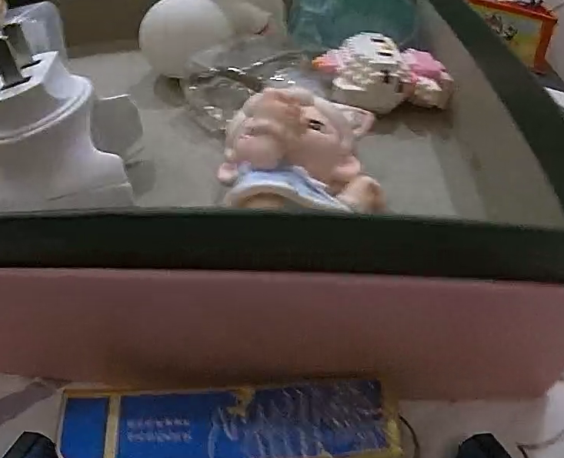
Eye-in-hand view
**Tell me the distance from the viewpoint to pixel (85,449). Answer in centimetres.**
Roughly 9.0 cm from the viewpoint.

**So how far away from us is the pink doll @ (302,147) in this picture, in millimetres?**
The pink doll @ (302,147) sits about 124 mm away.

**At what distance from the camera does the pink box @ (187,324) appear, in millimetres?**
Depth: 91 mm.

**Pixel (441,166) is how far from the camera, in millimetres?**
Roughly 178 mm.

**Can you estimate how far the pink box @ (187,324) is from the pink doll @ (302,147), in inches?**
Straight line: 2.3 in.

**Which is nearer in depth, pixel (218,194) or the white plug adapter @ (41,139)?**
Looks like the white plug adapter @ (41,139).

